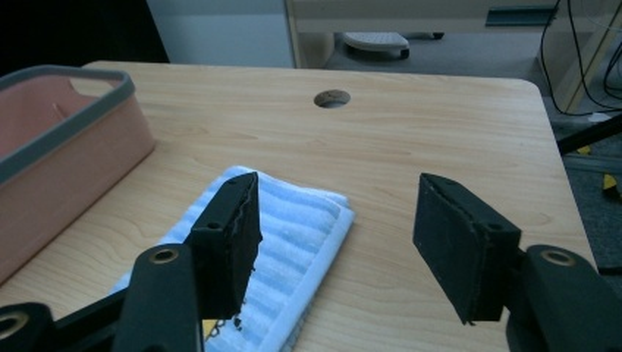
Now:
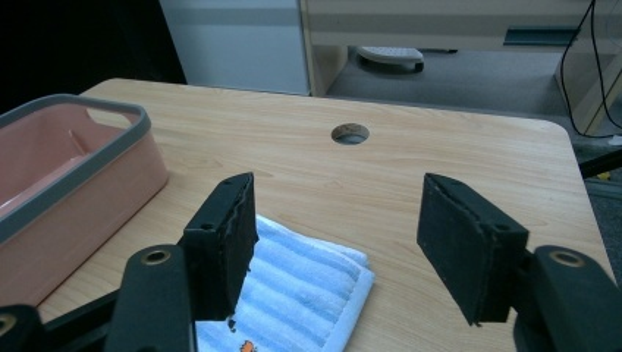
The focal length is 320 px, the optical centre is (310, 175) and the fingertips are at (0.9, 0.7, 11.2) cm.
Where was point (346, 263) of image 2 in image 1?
[327, 202]
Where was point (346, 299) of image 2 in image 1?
[327, 233]
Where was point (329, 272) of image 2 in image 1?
[310, 211]
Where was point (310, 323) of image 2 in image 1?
[292, 255]
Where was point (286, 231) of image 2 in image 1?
[270, 178]
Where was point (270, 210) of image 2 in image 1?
[256, 166]
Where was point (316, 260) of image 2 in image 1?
[298, 202]
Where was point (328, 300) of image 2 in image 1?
[309, 234]
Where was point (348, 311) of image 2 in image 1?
[328, 243]
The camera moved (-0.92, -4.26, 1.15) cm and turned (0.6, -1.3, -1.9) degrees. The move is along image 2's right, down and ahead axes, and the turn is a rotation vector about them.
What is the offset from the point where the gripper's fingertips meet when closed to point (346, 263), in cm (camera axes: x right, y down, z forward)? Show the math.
Match in image 1: (327, 202)
Lens distortion: small
With the camera's turn undone = (327, 202) rotated by (-0.6, 1.3, 1.9) degrees = (333, 206)
Parallax in y = 206 - 263 = -57 px
Pixels from centre = 206 - 175 = 31 px
Depth = (focal length * move down - pixels from centre * move ahead) / parallax = (320 * (-4.26) - 31 * 1.15) / (-57) = (-1363.2 - 35.65) / (-57) = -1398.85 / (-57) = 24.5 cm
Right of the camera = (x - centre x) * depth / focal length = (346 - 310) * 24.5 / 320 = 2.8 cm
Down from the camera = (y - centre y) * depth / focal length = (263 - 175) * 24.5 / 320 = 6.7 cm
Offset = (right, down, depth) - fingertips = (2.8, 6.7, 24.5) - (0.9, 0.7, 11.2) = (1.9, 6.0, 13.3) cm
Between the fingers? no
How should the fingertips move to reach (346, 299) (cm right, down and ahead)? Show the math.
Match in image 1: (327, 233)
Lens distortion: small
With the camera's turn undone = (327, 233) rotated by (-0.6, 1.3, 1.9) degrees = (332, 237)
Parallax in y = 237 - 299 = -62 px
Pixels from centre = 237 - 175 = 62 px
Depth = (focal length * move down - pixels from centre * move ahead) / parallax = (320 * (-4.26) - 62 * 1.15) / (-62) = (-1363.2 - 71.3) / (-62) = -1434.5 / (-62) = 23.1 cm
Right of the camera = (x - centre x) * depth / focal length = (346 - 310) * 23.1 / 320 = 2.6 cm
Down from the camera = (y - centre y) * depth / focal length = (299 - 175) * 23.1 / 320 = 9.0 cm
Offset = (right, down, depth) - fingertips = (2.6, 9.0, 23.1) - (0.9, 0.7, 11.2) = (1.7, 8.3, 11.9) cm
Between the fingers? no
